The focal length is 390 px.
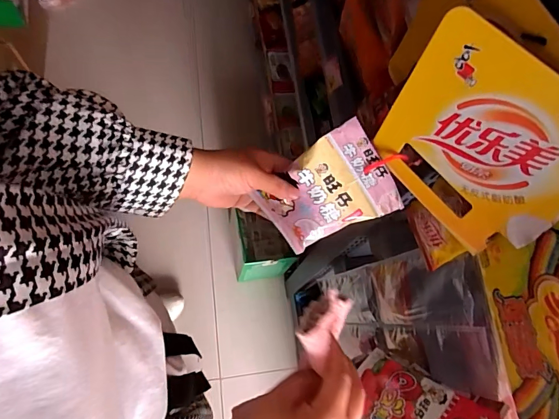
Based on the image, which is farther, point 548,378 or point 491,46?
point 548,378

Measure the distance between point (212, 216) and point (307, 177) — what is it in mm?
1027

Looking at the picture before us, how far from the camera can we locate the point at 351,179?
43.0cm

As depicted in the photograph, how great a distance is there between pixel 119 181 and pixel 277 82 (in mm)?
1164

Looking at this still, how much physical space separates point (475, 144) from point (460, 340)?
0.25 m

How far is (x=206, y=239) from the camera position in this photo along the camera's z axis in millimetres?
1430

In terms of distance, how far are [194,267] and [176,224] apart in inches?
6.69

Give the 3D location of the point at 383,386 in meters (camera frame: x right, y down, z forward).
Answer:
(0.117, 0.198, 0.441)

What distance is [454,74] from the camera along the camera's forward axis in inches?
12.07

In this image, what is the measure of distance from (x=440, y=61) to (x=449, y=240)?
0.593ft

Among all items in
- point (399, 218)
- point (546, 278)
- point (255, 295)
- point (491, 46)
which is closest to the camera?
point (491, 46)

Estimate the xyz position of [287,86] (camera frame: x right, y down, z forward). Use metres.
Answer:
(0.029, -0.464, 1.486)

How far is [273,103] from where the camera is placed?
1476mm

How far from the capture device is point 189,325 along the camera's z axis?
133.0 cm

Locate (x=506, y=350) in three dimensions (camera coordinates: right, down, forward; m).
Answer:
(0.207, 0.129, 0.358)

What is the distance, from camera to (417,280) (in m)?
0.49

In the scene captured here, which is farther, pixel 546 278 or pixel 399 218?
pixel 399 218

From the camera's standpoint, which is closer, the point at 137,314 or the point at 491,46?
the point at 491,46

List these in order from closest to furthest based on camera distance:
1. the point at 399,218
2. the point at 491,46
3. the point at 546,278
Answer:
1. the point at 491,46
2. the point at 546,278
3. the point at 399,218

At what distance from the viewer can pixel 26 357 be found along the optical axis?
193mm

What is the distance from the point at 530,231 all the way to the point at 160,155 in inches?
13.27

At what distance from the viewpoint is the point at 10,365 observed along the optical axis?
0.19m

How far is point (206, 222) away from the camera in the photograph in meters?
1.43
